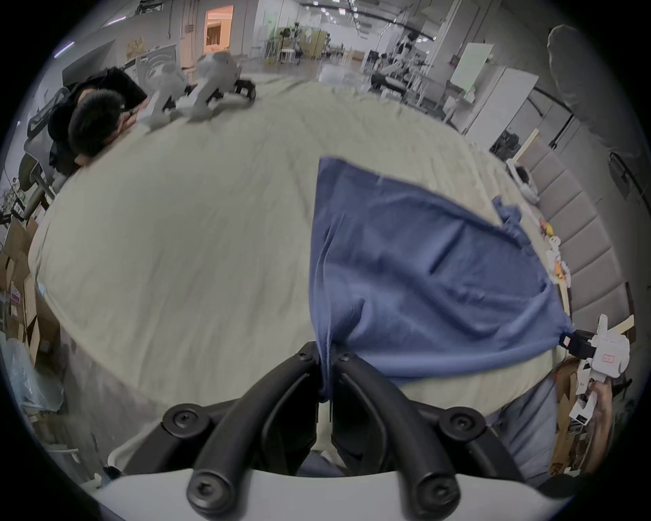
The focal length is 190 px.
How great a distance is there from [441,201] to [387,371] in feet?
0.913

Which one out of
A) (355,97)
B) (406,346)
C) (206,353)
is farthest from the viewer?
(355,97)

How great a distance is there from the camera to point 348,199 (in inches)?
9.71

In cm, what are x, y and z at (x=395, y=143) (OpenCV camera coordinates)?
(17.6, -29.9, 40.7)

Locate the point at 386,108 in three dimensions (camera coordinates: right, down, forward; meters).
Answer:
(0.241, -0.605, 0.580)

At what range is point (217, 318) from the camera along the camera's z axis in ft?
0.489

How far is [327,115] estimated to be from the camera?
0.410 meters

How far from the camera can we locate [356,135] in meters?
0.379

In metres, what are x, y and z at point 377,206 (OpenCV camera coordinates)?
(0.071, -0.075, 0.249)

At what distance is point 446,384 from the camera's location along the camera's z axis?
154 mm

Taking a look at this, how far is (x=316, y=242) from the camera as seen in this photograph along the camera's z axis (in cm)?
20.3

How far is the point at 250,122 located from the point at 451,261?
46.7 cm

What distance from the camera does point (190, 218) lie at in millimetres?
188

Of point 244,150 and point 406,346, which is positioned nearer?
point 406,346

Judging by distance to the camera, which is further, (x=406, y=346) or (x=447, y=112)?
(x=447, y=112)

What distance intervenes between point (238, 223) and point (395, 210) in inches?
8.02

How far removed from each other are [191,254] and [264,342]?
118 millimetres

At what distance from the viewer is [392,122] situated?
0.495m

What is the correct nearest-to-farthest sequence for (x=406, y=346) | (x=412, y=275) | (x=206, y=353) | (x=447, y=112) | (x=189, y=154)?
(x=206, y=353) < (x=406, y=346) < (x=412, y=275) < (x=189, y=154) < (x=447, y=112)

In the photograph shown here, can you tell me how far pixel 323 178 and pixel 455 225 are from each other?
22.0 centimetres

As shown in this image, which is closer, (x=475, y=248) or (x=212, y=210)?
(x=212, y=210)

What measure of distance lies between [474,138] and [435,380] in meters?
3.611

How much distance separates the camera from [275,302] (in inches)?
6.61
